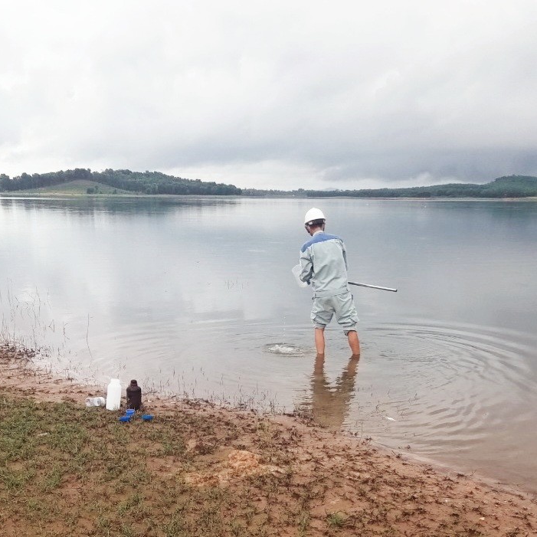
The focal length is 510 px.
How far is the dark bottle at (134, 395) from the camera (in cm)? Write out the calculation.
Edges: (134, 379), (134, 410)
True size ≈ 40.4 cm
Size in the image = 410 − 379 = 31 px
Depth = focal length × true size ÷ size in the image = 510 × 40.4 ÷ 31 = 664.6 cm
